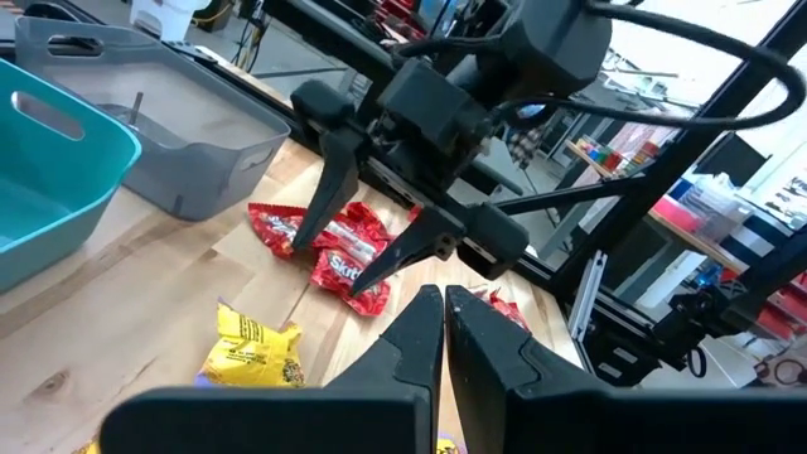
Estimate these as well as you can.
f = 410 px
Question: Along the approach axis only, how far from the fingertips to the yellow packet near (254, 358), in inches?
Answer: 4.2 in

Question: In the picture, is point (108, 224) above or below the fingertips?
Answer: above

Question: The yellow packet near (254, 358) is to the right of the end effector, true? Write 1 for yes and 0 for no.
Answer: 0

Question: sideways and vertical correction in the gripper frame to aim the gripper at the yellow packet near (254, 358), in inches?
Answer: left 4.1 in and down 4.0 in

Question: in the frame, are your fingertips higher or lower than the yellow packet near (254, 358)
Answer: higher

